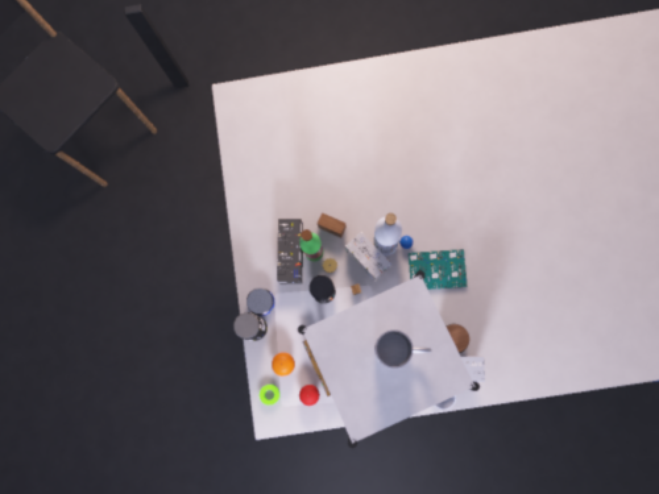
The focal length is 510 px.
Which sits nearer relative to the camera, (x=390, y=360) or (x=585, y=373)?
(x=390, y=360)

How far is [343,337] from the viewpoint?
993mm

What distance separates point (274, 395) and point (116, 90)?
1.593 m

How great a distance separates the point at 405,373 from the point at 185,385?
177.2cm

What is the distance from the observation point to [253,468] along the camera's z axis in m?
2.360

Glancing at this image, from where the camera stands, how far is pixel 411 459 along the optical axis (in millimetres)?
2325

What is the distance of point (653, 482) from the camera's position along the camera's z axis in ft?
7.346

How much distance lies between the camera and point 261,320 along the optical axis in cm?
149.7

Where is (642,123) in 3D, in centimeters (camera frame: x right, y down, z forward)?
(98.7, -38.8, 164.1)

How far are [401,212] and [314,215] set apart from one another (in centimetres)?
27.5

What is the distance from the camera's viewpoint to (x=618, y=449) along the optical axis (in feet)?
7.475

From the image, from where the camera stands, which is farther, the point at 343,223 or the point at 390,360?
the point at 343,223

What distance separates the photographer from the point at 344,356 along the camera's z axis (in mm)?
985

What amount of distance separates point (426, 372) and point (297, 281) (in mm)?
650

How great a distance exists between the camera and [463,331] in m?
1.427

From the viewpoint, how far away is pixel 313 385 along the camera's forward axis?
1.497 m

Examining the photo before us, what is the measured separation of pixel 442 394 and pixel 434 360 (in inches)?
2.60

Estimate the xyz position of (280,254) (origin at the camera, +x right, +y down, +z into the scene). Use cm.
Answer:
(-15.0, 2.6, 155.7)

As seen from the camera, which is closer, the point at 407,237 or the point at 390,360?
the point at 390,360

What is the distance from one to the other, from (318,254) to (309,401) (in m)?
0.432

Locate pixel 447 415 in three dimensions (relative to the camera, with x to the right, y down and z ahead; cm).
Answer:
(55.5, 79.5, 235.8)
